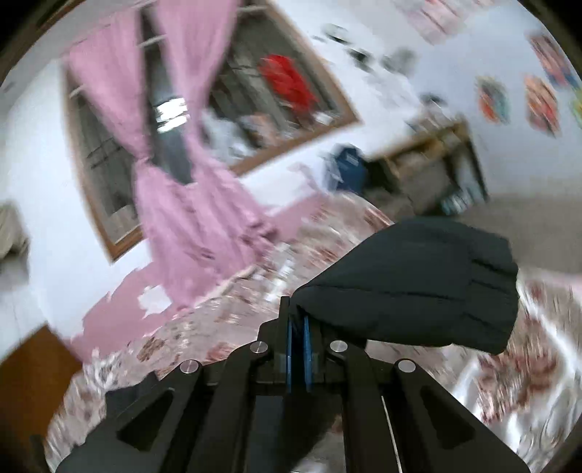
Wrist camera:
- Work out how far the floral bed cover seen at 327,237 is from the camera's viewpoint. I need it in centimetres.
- approximately 99.3 cm
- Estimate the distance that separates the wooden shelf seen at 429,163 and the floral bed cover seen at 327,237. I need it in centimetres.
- approximately 72.2 cm
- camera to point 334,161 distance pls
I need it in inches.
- approximately 46.6 in
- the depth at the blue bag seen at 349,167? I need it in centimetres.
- approximately 107.9 cm
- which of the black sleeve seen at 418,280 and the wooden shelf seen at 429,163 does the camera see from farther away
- the wooden shelf
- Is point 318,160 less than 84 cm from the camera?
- no
